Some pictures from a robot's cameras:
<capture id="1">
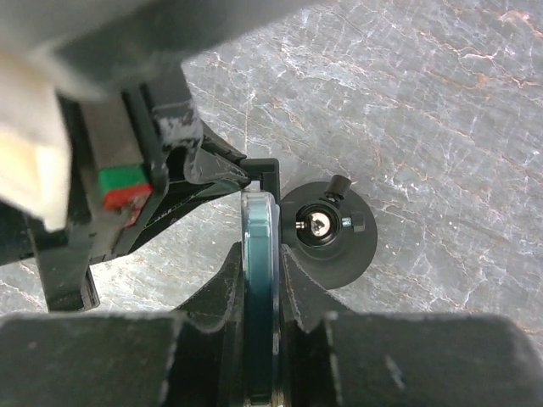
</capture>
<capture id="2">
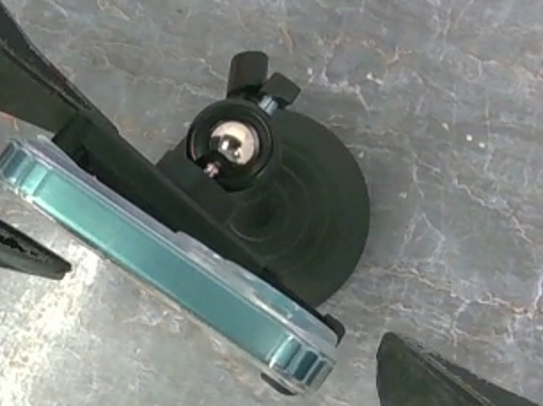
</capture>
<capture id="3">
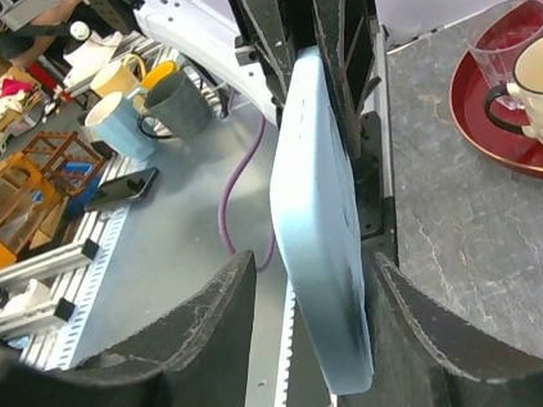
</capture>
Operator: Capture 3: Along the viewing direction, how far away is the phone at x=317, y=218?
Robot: about 118 millimetres
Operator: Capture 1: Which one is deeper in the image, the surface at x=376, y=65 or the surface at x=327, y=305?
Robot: the surface at x=376, y=65
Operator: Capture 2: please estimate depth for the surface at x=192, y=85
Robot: about 384 millimetres
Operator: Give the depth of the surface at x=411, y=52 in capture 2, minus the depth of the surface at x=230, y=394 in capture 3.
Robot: 282 millimetres
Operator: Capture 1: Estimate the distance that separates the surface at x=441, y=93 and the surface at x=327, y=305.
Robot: about 382 millimetres
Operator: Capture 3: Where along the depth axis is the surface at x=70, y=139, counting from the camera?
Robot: about 3019 millimetres
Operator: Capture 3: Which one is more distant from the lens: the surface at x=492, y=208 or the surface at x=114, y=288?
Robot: the surface at x=114, y=288
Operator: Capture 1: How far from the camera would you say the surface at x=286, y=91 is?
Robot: about 374 millimetres
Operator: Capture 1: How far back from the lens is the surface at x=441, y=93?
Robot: about 379 millimetres
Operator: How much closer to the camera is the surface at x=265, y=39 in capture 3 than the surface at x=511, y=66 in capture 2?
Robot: 166 millimetres
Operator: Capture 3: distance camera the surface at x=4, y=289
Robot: about 925 millimetres
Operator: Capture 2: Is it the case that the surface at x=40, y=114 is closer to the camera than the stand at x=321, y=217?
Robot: yes
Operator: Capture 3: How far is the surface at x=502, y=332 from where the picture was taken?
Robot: about 396 millimetres
